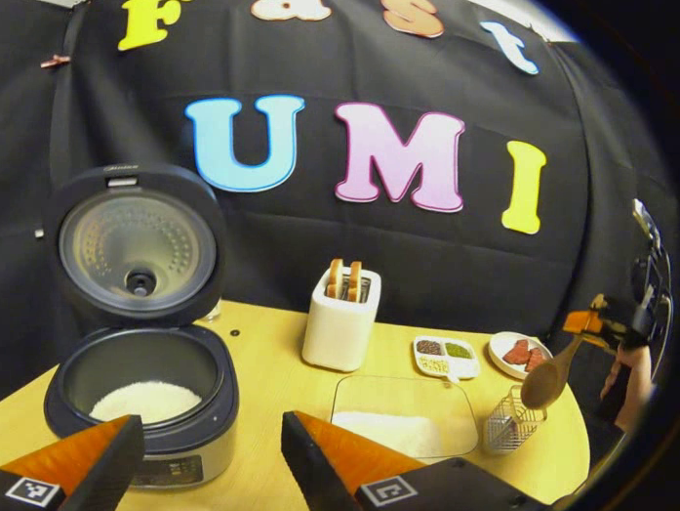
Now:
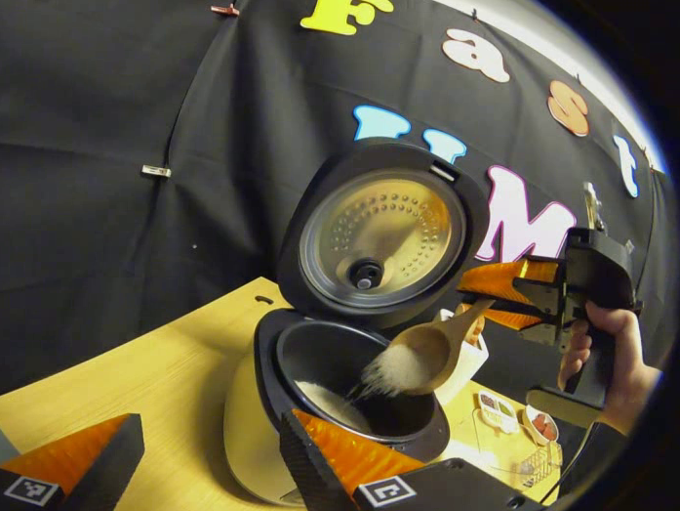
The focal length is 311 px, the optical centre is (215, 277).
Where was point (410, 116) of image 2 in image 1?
[238, 94]
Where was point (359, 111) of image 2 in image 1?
[190, 110]
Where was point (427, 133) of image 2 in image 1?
[260, 102]
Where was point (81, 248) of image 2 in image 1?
[14, 312]
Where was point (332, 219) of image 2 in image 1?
[81, 255]
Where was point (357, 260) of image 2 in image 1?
[129, 273]
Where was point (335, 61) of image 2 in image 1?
[156, 70]
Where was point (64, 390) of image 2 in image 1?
out of view
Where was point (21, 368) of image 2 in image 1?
hidden
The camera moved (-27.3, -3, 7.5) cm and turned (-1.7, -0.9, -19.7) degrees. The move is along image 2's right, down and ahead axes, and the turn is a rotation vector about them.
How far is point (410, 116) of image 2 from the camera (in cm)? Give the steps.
In image 1: (238, 94)
Lens distortion: too large to triangulate
Estimated depth ≈ 62.2 cm
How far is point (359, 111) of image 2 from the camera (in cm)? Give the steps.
In image 1: (190, 110)
Lens distortion: too large to triangulate
Estimated depth ≈ 68.8 cm
